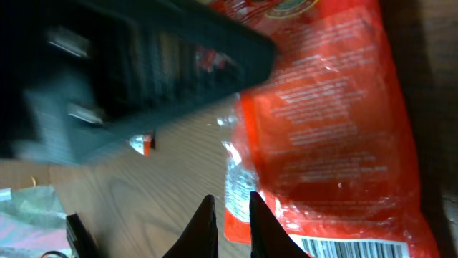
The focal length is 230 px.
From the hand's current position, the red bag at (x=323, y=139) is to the right.
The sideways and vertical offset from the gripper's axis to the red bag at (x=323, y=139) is 1.6 inches right and 1.1 inches up.
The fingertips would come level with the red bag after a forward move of 0.5 inches.
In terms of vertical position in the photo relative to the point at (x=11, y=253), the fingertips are further up.
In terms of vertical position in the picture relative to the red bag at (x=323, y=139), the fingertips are further down.
